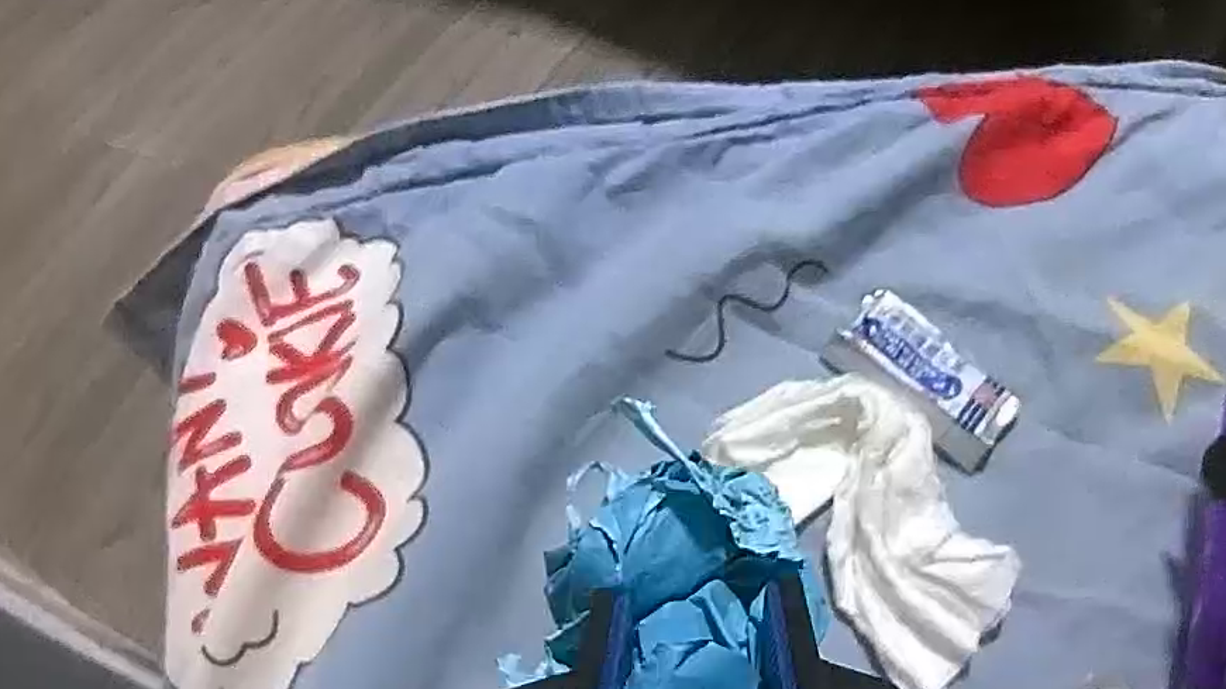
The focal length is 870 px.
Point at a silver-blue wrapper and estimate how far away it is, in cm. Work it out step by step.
Position in the image: (929, 372)
Endpoints: (853, 318), (1000, 442)
Size in the image = sqrt((1000 - 853)^2 + (442 - 318)^2) = 192 px
True size ≈ 5.7 cm
Distance = focal length * true size / size in the image = 870 * 5.7 / 192 = 25.8 cm
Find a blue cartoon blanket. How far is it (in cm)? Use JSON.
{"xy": [562, 316], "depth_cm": 24.5}
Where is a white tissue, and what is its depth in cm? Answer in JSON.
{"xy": [887, 541], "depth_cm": 22.0}
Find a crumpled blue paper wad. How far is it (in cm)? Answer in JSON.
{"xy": [675, 527], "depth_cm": 13.0}
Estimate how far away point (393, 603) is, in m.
0.20
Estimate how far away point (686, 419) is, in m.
0.24
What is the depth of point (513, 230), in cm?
25.4
